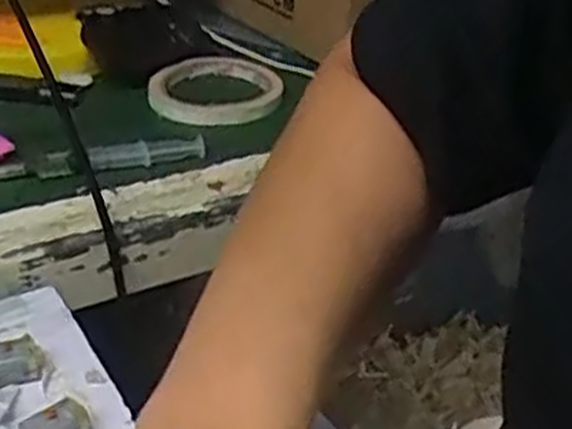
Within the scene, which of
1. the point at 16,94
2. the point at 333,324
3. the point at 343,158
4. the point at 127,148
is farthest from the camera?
the point at 16,94

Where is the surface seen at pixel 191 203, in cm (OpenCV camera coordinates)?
(-5.5, -0.7, 52.4)

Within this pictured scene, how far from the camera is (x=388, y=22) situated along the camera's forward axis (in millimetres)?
372

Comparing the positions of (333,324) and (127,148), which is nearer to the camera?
(333,324)

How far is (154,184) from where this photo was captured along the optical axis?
0.537 metres

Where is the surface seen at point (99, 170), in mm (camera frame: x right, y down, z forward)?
(-117, -28, 563)

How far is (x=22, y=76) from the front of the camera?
67.0 centimetres

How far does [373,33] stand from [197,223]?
7.24 inches

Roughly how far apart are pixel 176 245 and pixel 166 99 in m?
0.171

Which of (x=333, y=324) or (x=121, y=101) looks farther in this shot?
(x=121, y=101)

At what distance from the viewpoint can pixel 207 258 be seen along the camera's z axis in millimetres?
542

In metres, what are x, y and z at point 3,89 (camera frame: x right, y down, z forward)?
(-0.207, -0.092, 0.658)

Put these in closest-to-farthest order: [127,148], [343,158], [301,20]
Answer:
[343,158] < [127,148] < [301,20]

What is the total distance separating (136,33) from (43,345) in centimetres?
33.8

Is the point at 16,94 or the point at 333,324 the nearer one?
the point at 333,324

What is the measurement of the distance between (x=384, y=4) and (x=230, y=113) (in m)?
0.283

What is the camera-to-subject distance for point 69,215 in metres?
0.506

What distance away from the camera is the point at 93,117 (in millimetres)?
645

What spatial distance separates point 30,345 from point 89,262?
0.088 metres

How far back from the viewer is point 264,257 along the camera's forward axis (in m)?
0.331

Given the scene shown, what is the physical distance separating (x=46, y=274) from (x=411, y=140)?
0.720 ft

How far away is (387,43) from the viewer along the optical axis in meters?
0.372

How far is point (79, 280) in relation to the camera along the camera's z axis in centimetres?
49.5
